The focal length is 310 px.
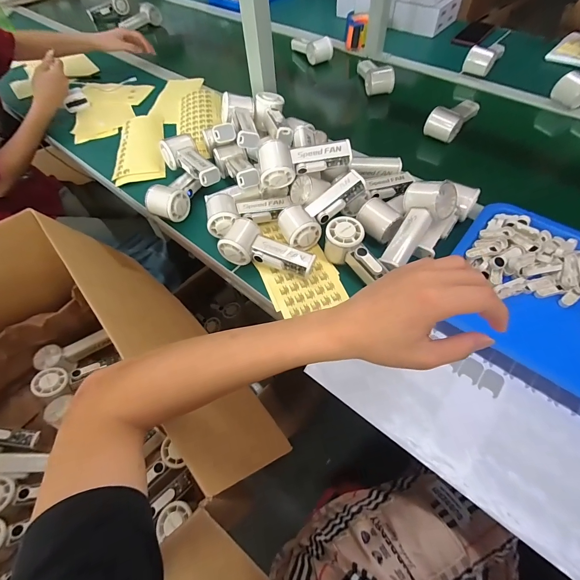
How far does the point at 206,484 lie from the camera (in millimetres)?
287

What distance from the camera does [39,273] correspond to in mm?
621

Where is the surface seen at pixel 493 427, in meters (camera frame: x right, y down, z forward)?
(0.244, 0.165, 0.377)

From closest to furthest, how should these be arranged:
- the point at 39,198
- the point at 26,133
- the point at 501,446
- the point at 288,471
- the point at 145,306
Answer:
the point at 501,446
the point at 145,306
the point at 26,133
the point at 39,198
the point at 288,471

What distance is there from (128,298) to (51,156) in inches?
31.12

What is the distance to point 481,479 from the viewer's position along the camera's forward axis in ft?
1.163

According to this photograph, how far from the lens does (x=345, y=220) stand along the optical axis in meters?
0.486

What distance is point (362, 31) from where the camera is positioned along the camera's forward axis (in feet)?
3.029

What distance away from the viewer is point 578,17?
0.990 metres

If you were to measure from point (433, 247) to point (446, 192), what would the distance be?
85mm

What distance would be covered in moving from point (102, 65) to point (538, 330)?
134.8cm

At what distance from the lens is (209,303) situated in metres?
0.968

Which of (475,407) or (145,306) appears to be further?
(145,306)

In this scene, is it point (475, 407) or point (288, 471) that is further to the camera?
point (288, 471)

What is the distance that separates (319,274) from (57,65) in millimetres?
860

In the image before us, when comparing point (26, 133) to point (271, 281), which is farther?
point (26, 133)

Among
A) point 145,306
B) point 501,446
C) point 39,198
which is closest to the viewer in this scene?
point 501,446

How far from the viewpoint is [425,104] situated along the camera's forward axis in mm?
1139

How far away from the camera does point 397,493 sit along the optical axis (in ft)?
1.545

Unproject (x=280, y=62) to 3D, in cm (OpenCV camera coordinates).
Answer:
(-4.9, -112.1, 155.2)

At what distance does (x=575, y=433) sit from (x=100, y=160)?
1.039 m

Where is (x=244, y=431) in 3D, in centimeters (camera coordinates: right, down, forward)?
(-5.6, 17.3, 38.6)

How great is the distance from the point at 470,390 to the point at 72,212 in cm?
112.3
